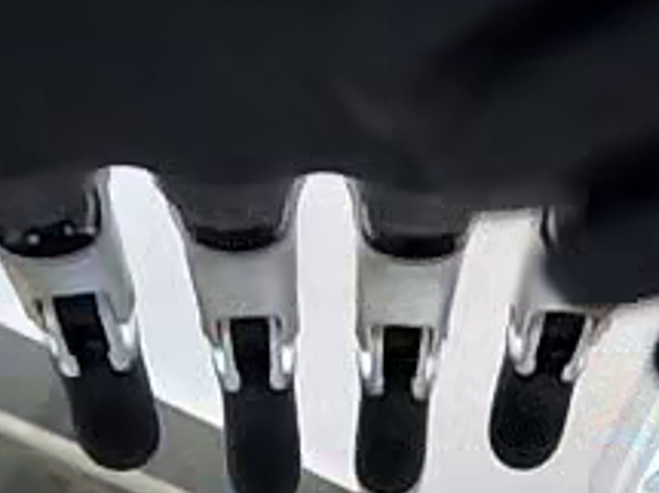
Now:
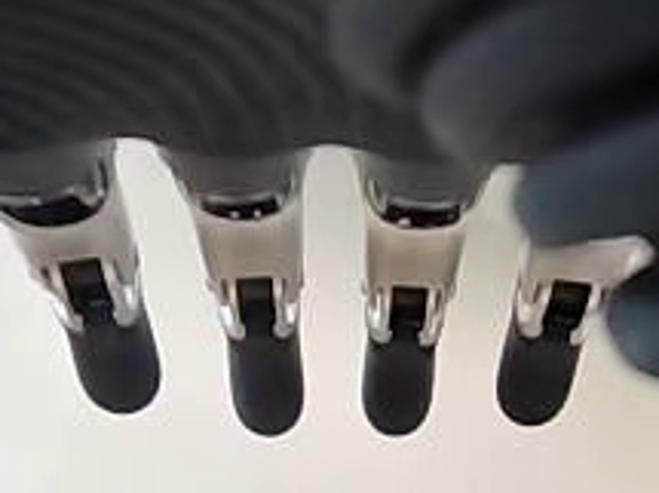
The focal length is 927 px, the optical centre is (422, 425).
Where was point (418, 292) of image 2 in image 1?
moved
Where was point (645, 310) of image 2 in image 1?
on the gripper
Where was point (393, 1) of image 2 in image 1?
on the gripper
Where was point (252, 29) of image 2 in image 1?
on the gripper
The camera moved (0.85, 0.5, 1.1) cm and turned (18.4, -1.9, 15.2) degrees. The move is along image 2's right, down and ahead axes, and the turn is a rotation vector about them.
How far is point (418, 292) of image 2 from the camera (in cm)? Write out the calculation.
Same point in image 1: it moved, so can't triangulate
Depth by eye ~ 18.0 cm
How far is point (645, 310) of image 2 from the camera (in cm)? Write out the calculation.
Same point in image 1: it moves with the camera, so can't triangulate
Depth by eye ~ 6.9 cm
